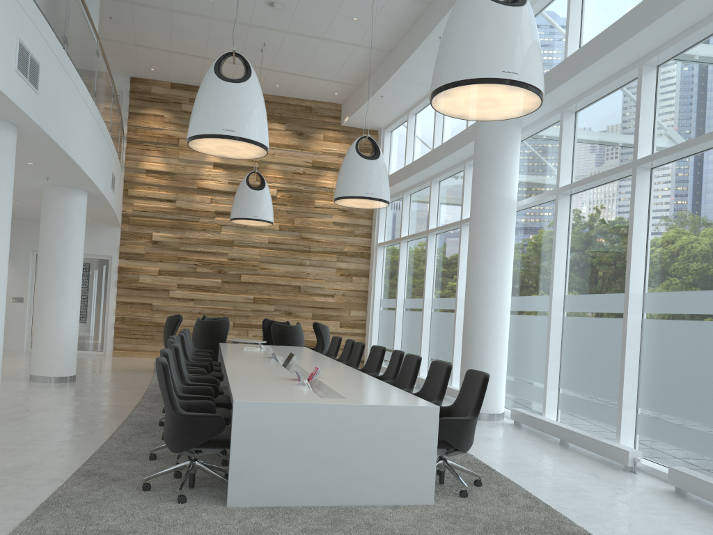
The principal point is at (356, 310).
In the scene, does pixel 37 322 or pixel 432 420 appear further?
pixel 37 322

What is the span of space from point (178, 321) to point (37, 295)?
2.75 meters

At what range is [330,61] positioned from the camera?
13.1 metres

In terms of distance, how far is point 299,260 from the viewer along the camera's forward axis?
1559 centimetres

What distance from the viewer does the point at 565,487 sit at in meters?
5.33

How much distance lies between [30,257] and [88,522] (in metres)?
12.5

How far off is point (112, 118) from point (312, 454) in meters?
9.16

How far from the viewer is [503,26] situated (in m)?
4.45

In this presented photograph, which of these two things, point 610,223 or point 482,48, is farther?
point 610,223

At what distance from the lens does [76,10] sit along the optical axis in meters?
7.66

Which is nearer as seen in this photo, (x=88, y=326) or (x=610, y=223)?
(x=610, y=223)

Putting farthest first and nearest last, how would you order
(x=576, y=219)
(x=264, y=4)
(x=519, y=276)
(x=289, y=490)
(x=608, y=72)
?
(x=264, y=4)
(x=519, y=276)
(x=576, y=219)
(x=608, y=72)
(x=289, y=490)

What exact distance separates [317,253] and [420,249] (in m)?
3.22

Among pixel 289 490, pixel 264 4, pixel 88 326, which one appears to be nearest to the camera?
pixel 289 490

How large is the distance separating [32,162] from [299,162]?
26.8 feet

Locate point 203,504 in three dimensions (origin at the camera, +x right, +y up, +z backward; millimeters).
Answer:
(-1047, -1331, -4229)

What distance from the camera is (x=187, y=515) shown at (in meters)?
4.01

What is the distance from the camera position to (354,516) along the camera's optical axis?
4179 mm

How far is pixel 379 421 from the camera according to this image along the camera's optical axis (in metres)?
4.46

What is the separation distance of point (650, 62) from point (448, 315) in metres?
6.20

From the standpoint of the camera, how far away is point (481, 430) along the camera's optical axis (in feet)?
25.9

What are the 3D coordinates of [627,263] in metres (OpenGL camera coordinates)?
(2.89, 0.50, -6.58)

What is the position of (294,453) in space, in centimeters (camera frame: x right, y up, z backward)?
(-43, -100, -432)
